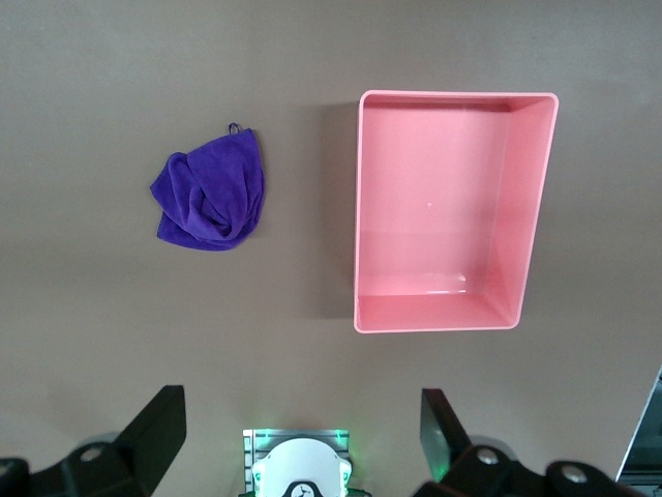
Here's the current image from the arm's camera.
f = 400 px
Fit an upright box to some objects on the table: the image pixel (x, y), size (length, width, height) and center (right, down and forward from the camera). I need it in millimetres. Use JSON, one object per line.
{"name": "purple cloth", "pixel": [210, 197], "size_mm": [175, 152, 56], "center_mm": [-176, -68, 565]}
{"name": "pink plastic bin", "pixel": [450, 185], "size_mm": [322, 237, 89], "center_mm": [159, -51, 571]}

